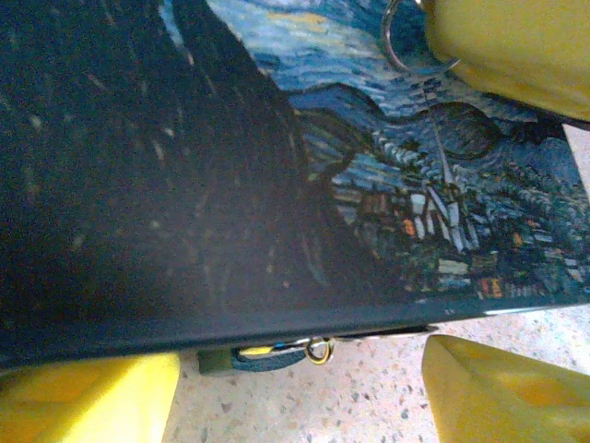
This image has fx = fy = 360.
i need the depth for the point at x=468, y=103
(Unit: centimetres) ~8.0 cm.
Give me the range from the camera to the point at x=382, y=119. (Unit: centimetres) ~6.4 cm.
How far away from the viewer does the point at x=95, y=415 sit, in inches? ~2.3 in.
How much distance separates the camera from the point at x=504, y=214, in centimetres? ~7.7 cm.
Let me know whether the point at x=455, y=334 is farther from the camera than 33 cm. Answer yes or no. No.
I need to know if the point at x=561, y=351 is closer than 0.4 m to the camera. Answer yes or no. Yes.
